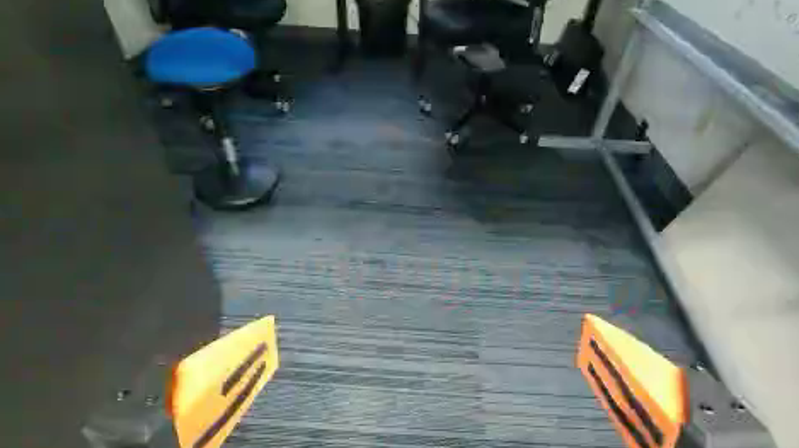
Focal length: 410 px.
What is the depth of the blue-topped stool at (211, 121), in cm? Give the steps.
Real span ≈ 59.9 cm
Endpoints: (193, 29), (229, 208)
Span in the image = √((229 − 193)² + (208 − 29)²) = 183 px
Distance = focal length × real span ÷ span in the image = 410 × 59.9 ÷ 183 = 134.2 cm
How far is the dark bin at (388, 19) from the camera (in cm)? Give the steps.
Real span ≈ 30.4 cm
Endpoints: (360, 19), (406, 19)
Span in the image = 406 − 360 = 46 px
Distance = focal length × real span ÷ span in the image = 410 × 30.4 ÷ 46 = 271.0 cm
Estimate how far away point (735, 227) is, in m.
1.229
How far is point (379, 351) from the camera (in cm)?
116.4
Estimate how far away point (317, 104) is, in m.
2.236
